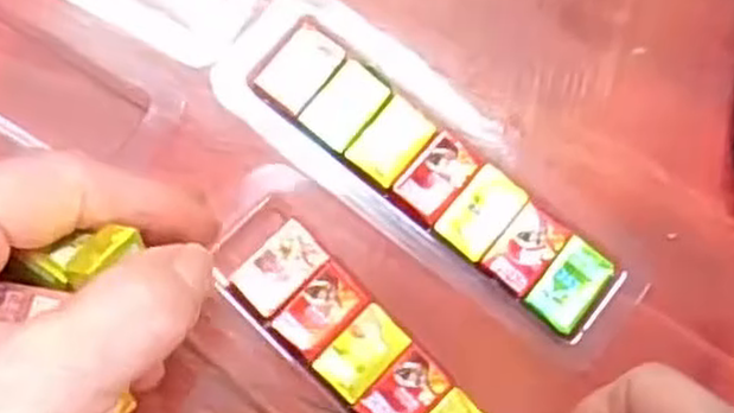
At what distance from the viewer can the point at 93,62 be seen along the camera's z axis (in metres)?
0.264

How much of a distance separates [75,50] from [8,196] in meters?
0.097

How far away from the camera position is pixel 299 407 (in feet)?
0.841

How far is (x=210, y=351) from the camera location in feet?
0.841

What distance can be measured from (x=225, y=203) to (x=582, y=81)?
0.384 ft

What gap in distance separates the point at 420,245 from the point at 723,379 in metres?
0.103

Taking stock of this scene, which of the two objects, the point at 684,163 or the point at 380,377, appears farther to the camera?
the point at 684,163

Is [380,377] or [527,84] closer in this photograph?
[380,377]

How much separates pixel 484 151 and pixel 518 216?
0.023 m

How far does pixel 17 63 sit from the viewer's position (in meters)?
0.265

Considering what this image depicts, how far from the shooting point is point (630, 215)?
27.3 centimetres

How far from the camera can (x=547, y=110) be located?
27.8 centimetres

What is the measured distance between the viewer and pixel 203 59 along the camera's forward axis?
265 mm

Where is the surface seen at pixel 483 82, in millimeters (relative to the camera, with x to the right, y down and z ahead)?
(36, -38, 278)

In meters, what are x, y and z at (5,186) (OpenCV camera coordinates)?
(-0.072, -0.004, 0.179)

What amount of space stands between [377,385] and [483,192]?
6.4cm

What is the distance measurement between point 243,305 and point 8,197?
0.087m

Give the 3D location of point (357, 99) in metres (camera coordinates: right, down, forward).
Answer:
(-0.003, -0.032, 0.267)

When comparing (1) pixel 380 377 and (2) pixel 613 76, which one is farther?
(2) pixel 613 76

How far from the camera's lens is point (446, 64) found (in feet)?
0.911

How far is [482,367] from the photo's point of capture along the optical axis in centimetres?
26.4
